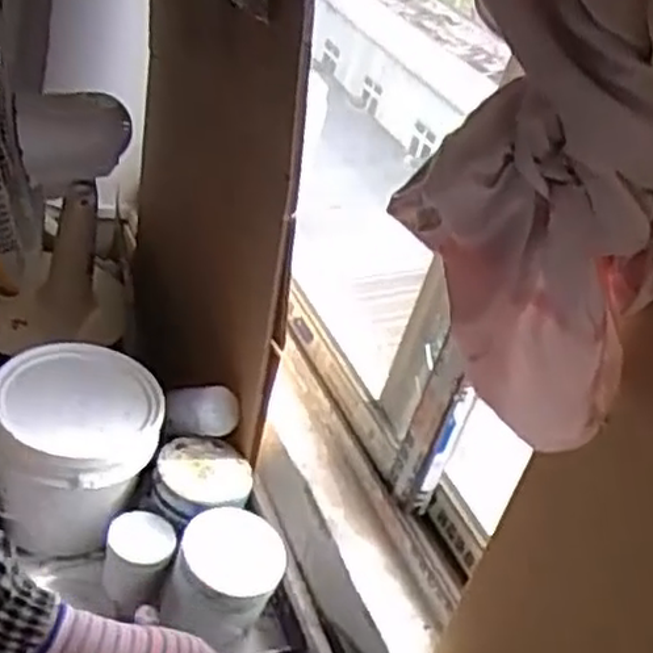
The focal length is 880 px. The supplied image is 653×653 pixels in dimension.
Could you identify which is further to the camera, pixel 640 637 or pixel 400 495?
pixel 400 495

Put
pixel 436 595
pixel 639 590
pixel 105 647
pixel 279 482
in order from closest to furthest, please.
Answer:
1. pixel 105 647
2. pixel 639 590
3. pixel 436 595
4. pixel 279 482

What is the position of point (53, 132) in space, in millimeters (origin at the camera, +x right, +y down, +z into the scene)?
(-351, -250, 1113)

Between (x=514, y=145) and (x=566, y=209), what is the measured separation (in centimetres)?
5.0

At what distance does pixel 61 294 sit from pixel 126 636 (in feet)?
2.95

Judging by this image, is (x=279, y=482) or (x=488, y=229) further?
(x=279, y=482)

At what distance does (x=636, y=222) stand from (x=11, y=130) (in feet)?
2.77

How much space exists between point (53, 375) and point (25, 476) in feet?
0.38

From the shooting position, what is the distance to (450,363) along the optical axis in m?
0.91

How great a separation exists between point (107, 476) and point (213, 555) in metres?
0.14

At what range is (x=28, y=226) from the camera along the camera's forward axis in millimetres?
1334

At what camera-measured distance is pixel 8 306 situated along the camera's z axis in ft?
4.24

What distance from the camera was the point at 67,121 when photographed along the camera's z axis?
1.12 m

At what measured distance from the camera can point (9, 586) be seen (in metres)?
0.48

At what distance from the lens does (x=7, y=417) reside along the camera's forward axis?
0.96 metres

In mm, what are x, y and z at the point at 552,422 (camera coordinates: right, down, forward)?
(146, 62, 579)

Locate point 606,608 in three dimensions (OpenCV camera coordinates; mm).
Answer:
(231, 233, 751)

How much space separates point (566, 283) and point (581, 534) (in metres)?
0.28

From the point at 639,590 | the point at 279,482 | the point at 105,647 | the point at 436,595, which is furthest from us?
the point at 279,482

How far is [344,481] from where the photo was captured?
104.8 centimetres

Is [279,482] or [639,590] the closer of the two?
[639,590]

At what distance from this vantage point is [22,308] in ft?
4.33

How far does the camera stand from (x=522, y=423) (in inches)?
23.16
